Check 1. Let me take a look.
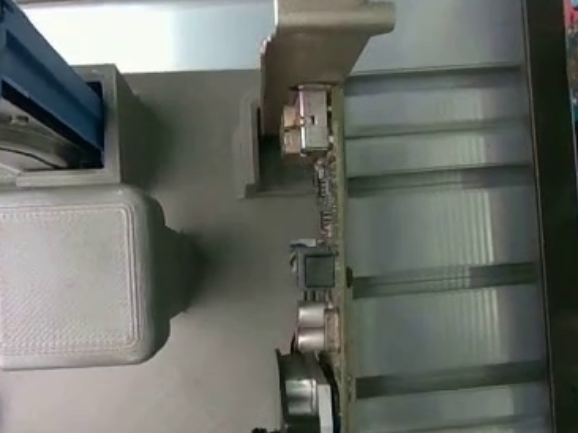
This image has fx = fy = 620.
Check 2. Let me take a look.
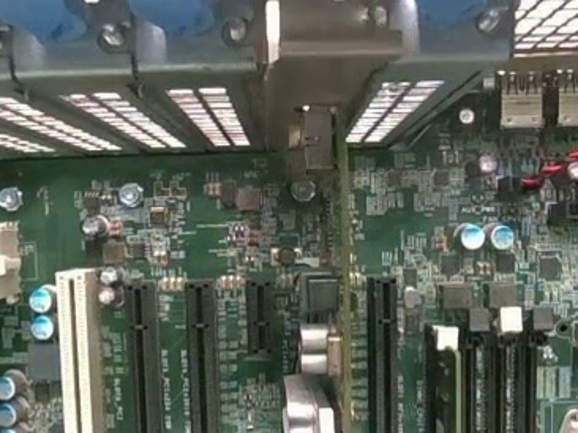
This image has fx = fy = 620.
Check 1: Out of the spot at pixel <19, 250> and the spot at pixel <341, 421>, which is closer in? the spot at pixel <19, 250>
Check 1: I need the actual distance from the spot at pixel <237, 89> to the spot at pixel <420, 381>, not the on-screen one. 13.5 centimeters
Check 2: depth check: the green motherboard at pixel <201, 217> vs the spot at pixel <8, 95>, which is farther the green motherboard at pixel <201, 217>
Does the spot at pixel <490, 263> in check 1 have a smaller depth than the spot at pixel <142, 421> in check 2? nope
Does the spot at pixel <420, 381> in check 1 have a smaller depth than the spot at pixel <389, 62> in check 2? nope
